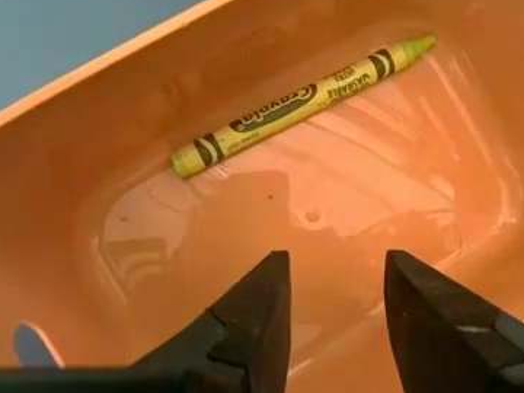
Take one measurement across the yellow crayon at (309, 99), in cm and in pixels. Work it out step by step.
Real span ≈ 9.2 cm
Edge pixels: (173, 167), (434, 37)
Span in the image = √((434 - 173)² + (167 - 37)²) = 292 px
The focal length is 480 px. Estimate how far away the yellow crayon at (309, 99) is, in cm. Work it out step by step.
Distance = focal length × real span / span in the image = 480 × 9.2 / 292 = 15.1 cm
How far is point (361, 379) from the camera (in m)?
0.138
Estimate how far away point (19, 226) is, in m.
0.110
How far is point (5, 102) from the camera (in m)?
0.142
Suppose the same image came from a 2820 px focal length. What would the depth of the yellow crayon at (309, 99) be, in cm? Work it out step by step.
Distance = focal length × real span / span in the image = 2820 × 9.2 / 292 = 88.8 cm
